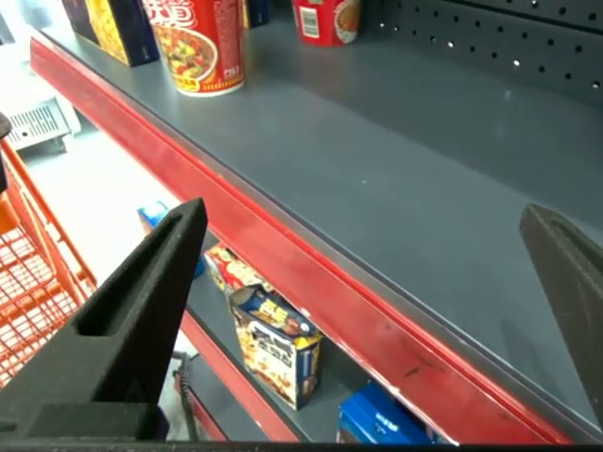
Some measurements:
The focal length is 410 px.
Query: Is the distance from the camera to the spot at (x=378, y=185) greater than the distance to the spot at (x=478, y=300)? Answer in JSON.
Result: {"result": true}
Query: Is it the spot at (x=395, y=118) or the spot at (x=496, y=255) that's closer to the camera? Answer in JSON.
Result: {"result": "spot at (x=496, y=255)"}
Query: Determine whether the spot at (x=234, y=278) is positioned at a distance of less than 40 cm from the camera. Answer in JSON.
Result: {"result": false}
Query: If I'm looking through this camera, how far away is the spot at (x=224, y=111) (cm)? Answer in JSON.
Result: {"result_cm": 37.9}
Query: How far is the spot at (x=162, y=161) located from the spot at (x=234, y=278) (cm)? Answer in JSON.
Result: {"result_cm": 29.8}
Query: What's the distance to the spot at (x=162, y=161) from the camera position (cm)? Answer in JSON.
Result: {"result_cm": 38.0}
